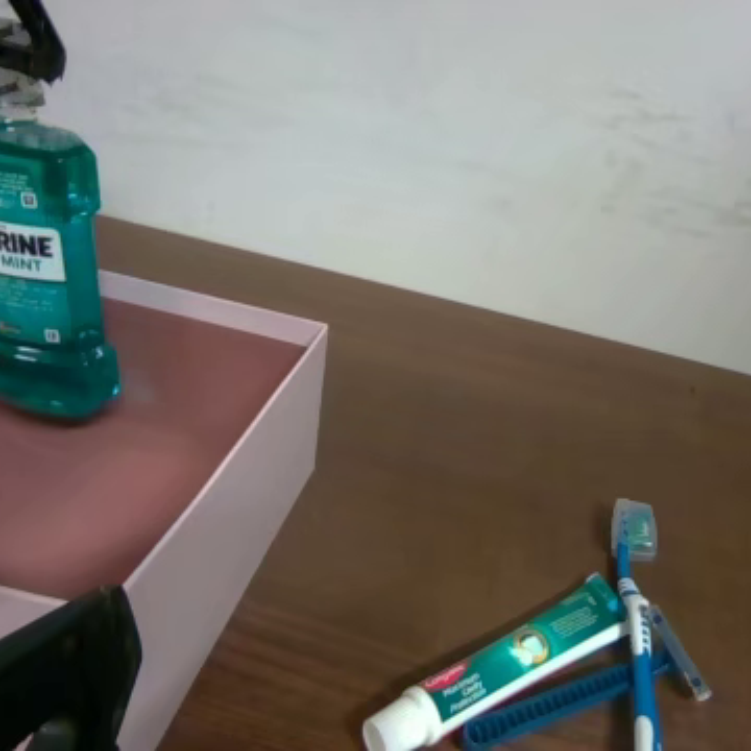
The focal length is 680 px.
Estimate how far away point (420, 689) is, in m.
0.26
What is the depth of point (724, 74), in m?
0.52
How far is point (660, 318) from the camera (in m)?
0.62
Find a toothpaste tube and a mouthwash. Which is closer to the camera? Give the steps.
Toothpaste tube: at (576, 626), depth: about 30.6 cm
Mouthwash: at (11, 167), depth: about 27.7 cm
Compare the depths: 27.7 < 30.6
Answer: mouthwash
